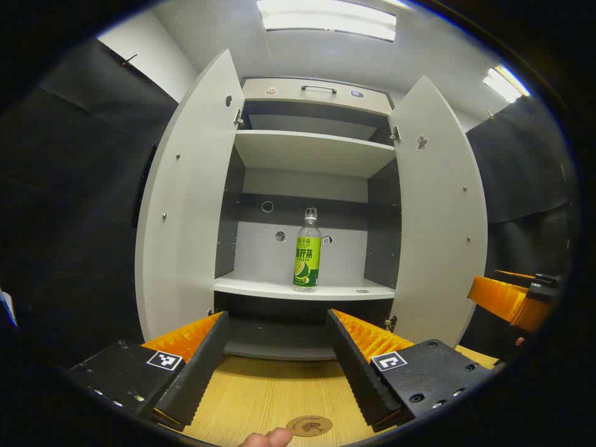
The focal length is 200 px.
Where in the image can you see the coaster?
[309, 426]

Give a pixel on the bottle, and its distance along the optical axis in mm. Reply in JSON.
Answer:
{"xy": [307, 251], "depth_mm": 446}

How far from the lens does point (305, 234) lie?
0.455 metres

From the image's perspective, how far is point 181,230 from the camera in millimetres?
247

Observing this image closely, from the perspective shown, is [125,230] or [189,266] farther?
[125,230]

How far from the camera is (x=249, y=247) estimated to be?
0.676 m

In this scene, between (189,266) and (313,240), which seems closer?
(189,266)

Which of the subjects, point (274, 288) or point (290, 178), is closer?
point (274, 288)

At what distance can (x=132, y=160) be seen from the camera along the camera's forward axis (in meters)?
0.630

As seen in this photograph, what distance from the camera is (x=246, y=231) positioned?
67.7cm

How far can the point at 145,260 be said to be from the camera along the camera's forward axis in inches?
6.23

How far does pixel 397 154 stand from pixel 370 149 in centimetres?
7.8

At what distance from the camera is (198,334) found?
101mm

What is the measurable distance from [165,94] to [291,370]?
149.9cm

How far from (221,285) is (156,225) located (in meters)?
0.272

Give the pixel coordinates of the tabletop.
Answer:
[269, 390]

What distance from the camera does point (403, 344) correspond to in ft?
0.278

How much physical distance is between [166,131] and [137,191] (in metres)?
0.800

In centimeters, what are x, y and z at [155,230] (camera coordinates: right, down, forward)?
(-15.5, 0.7, 17.9)

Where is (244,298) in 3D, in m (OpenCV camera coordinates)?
(-0.180, 0.294, 0.629)
